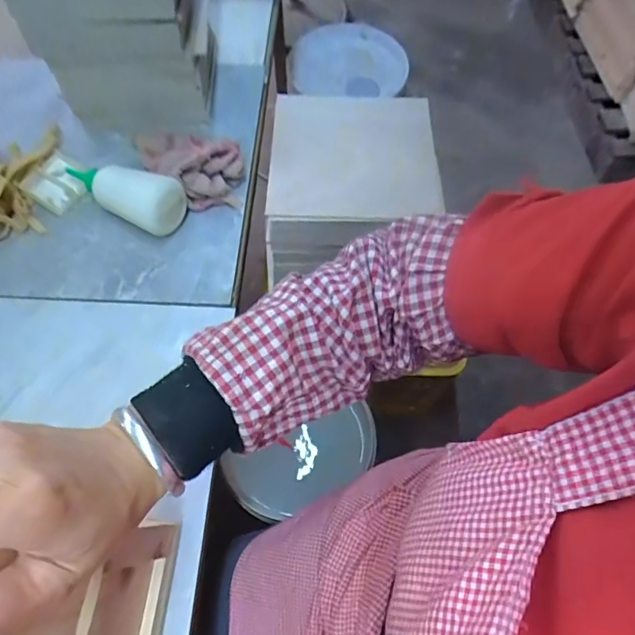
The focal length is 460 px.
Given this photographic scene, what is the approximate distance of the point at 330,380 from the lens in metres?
0.301

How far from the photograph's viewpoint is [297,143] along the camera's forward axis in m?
0.532

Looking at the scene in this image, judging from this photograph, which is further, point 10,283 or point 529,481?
point 10,283

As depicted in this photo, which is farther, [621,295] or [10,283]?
[10,283]

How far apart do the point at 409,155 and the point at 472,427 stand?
80.7 centimetres

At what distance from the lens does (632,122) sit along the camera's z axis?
136.8 centimetres

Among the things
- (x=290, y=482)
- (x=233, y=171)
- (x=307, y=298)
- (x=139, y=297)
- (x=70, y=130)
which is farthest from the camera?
(x=290, y=482)

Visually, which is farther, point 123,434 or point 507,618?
point 123,434

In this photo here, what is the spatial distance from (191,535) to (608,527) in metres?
0.341

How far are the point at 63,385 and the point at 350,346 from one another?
0.337 m

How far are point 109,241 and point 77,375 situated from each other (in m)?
0.163

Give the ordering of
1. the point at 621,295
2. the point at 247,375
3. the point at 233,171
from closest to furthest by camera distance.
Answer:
the point at 621,295 → the point at 247,375 → the point at 233,171

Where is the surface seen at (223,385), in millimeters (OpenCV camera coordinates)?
(-54, 39, 262)

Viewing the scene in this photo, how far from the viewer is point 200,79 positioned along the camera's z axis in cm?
57.9

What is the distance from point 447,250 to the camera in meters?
0.271

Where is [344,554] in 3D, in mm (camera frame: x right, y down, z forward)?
(27, 241, 465)

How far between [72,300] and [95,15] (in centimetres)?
30.5

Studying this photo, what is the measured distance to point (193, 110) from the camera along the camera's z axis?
23.41 inches

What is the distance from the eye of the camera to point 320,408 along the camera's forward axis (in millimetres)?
301

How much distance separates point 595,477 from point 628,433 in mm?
21

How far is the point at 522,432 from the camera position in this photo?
0.681 feet

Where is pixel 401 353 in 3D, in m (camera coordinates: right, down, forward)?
(0.056, 0.024, 0.307)

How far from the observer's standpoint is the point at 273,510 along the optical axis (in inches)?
30.04
